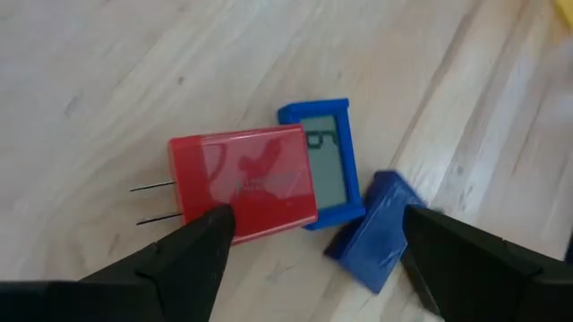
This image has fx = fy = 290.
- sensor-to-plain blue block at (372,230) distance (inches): 6
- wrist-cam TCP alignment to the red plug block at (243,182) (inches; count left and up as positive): (1, 1)
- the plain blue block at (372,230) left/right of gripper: right
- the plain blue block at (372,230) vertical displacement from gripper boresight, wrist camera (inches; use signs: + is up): -1
